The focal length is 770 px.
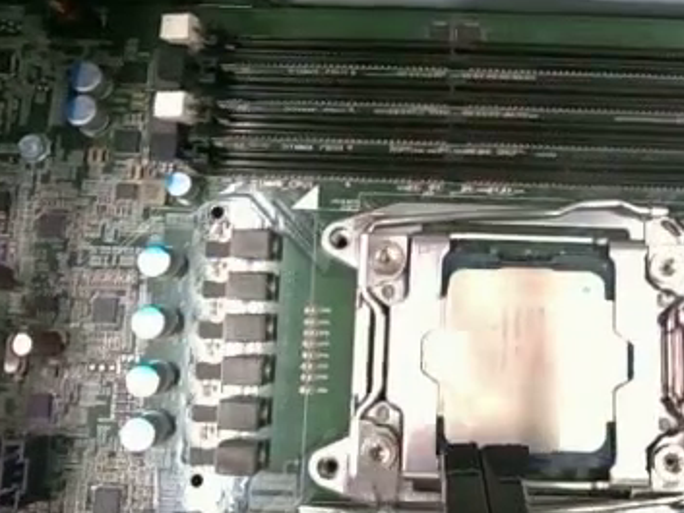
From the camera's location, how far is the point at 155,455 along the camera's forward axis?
0.200 m

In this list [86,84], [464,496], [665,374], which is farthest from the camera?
[86,84]

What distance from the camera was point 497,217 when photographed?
0.192 metres

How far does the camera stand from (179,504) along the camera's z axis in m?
0.198

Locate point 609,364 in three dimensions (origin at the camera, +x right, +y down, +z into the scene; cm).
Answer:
(6.4, 2.6, 18.1)

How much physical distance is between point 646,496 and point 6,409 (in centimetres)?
15.8

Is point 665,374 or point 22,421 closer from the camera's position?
point 665,374

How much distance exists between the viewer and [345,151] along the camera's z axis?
0.651ft

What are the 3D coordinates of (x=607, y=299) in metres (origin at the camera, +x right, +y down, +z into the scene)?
(0.065, 0.011, 0.184)

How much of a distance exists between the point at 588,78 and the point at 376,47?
0.184 ft

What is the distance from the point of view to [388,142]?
19.9cm

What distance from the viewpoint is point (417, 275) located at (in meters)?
0.189

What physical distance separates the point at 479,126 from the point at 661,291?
0.202 feet

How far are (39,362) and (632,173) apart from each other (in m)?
0.157

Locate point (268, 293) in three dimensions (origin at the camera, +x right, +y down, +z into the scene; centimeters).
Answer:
(-1.8, 0.9, 19.7)

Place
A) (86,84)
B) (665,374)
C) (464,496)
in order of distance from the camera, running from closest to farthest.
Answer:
(464,496) < (665,374) < (86,84)

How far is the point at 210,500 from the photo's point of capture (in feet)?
0.646

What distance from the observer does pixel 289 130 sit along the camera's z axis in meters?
0.200

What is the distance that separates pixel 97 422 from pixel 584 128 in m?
0.143

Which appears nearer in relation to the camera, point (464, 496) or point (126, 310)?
point (464, 496)

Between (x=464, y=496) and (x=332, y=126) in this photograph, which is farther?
(x=332, y=126)

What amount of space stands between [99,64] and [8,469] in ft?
0.338

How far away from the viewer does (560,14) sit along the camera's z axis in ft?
0.644
